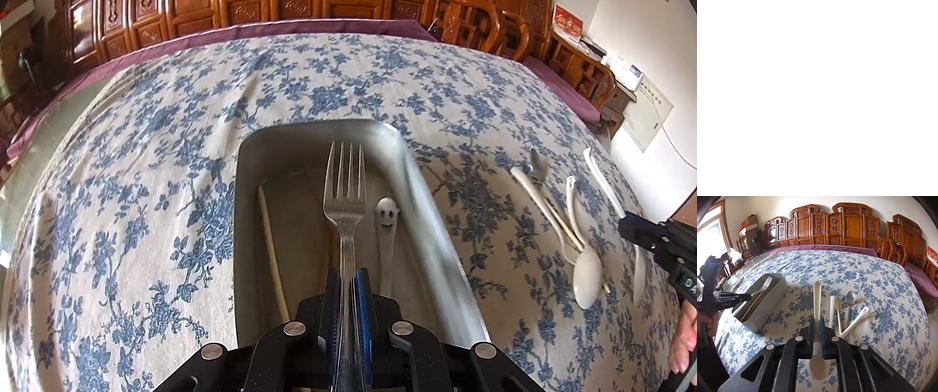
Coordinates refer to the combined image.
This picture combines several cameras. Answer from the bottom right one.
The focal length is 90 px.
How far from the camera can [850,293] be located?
248mm

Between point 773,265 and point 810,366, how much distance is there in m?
0.576

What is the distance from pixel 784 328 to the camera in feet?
0.695

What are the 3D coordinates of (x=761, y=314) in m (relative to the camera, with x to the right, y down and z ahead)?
(-0.146, 0.043, 0.208)

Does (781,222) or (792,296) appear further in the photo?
(781,222)

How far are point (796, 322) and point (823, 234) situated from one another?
4.028 ft

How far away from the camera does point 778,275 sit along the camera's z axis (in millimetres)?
309

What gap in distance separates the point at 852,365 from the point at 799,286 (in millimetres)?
301

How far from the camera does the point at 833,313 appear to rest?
8.98 inches

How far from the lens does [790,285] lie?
0.332m

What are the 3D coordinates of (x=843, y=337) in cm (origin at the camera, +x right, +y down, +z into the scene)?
(5.4, 8.2, 17.4)

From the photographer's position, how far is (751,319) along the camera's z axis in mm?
178

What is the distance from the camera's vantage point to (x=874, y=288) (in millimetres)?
274

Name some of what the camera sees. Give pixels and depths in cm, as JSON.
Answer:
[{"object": "white plastic spoon", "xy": [817, 298], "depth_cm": 14.0}, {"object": "steel spoon", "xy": [850, 298], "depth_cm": 24.2}, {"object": "worktop", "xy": [885, 289], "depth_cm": 26.2}]

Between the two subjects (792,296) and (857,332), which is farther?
(792,296)

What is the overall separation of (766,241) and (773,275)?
1790mm

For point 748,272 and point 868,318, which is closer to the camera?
point 868,318

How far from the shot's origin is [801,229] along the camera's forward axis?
1.096 metres
